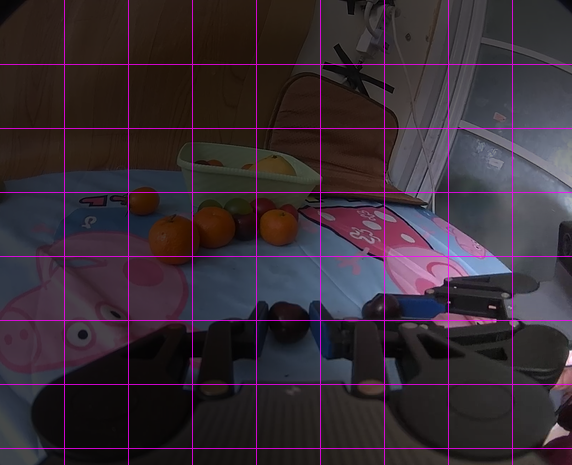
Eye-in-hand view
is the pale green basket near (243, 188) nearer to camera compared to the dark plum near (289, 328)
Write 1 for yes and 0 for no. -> 0
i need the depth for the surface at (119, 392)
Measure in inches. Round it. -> It's about 2 inches away.
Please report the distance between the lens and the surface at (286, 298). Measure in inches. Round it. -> 8 inches from the camera.
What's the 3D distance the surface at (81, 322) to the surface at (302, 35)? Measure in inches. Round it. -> Just about 21 inches.
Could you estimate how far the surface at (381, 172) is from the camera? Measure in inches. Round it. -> Looks like 27 inches.
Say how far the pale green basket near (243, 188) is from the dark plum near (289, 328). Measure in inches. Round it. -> 7 inches
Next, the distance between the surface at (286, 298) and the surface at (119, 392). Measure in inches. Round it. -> About 6 inches, straight-line.
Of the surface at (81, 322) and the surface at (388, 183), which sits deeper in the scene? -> The surface at (388, 183).
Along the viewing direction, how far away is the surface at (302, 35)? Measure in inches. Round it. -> About 15 inches.
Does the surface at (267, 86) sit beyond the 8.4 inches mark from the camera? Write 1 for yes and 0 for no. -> 1
